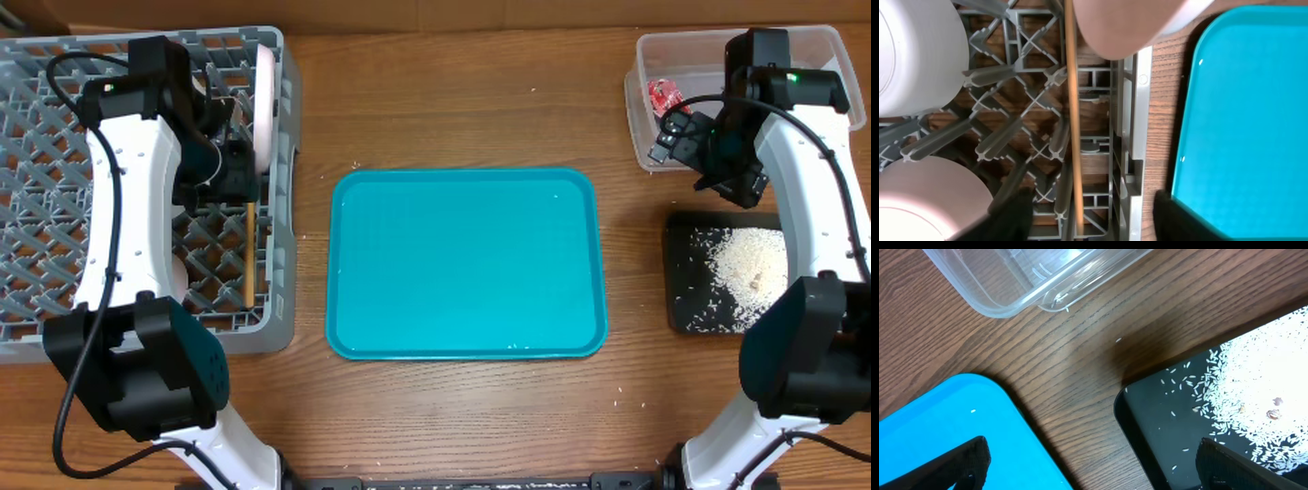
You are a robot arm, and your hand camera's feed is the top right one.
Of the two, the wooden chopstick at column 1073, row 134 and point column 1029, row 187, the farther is point column 1029, row 187.
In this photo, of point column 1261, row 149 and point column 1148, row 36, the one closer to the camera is point column 1148, row 36.
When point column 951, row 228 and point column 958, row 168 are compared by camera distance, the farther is point column 958, row 168.
